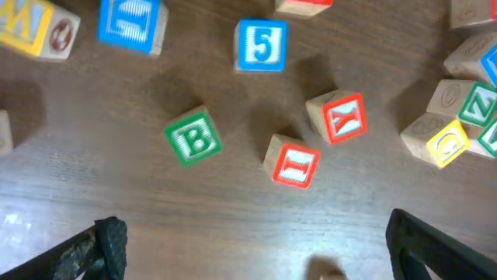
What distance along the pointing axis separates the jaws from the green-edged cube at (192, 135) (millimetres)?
80 mm from the fingertips.

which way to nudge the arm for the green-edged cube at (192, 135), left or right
Left for the green-edged cube at (192, 135).

